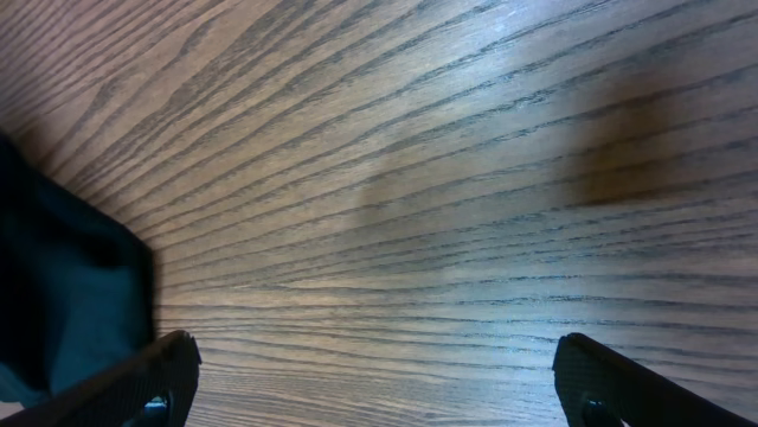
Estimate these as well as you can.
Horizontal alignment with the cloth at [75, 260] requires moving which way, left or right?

Confirmed: left.

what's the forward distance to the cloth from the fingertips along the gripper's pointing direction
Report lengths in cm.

Still 13.3 cm.

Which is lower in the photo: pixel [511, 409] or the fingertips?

In the photo, pixel [511, 409] appears lower than the fingertips.

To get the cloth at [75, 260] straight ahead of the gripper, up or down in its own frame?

It's down.

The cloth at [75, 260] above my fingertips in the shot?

Yes.

